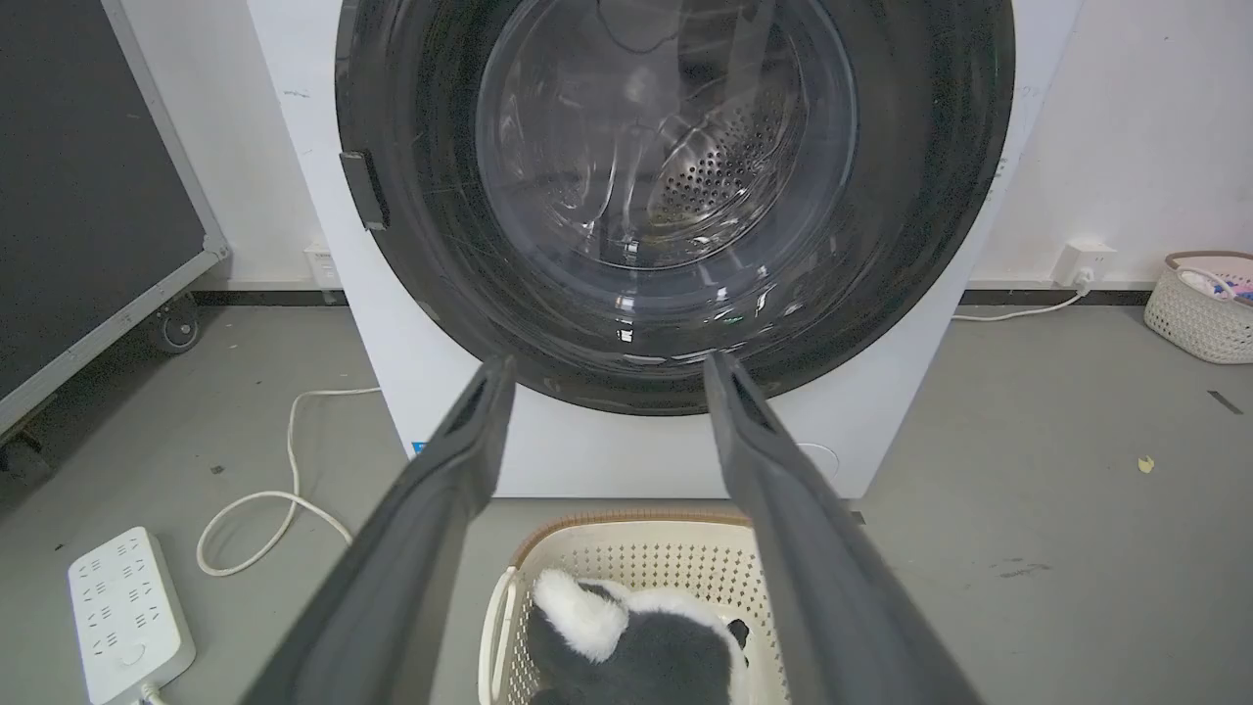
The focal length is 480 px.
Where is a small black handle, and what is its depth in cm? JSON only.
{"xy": [364, 189], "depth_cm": 36.2}
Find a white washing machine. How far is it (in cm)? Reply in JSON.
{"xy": [607, 451], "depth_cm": 59.3}
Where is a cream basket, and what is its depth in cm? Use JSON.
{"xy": [636, 540], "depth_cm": 51.1}
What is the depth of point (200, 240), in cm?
98.4
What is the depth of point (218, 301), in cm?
113.9
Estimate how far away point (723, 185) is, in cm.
44.0
